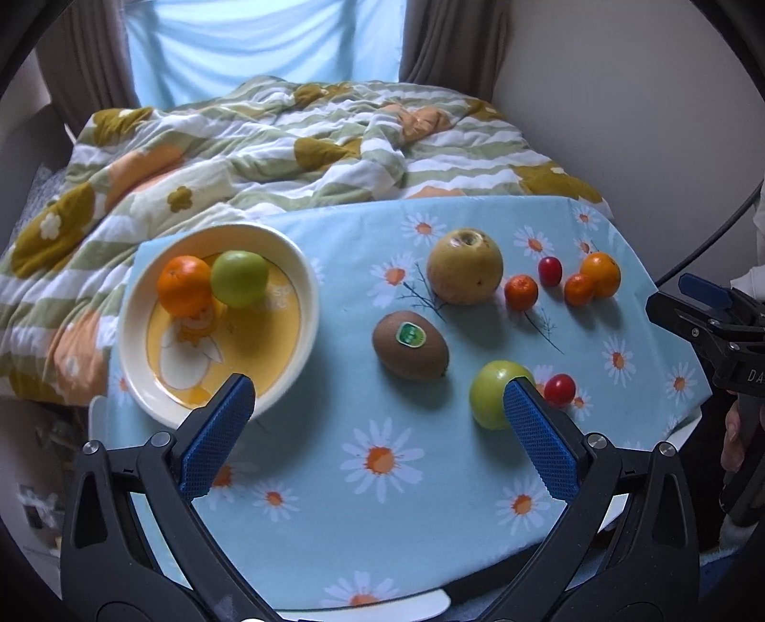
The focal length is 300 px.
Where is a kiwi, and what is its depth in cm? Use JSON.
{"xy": [410, 346], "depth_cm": 21.4}
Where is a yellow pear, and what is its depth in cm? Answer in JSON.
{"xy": [465, 273], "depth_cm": 23.8}
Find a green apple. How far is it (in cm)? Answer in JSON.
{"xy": [239, 279], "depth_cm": 21.7}
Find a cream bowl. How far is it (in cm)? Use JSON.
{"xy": [292, 268], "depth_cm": 25.8}
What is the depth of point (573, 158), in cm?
80.2
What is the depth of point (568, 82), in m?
0.682
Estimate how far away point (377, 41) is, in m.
1.035
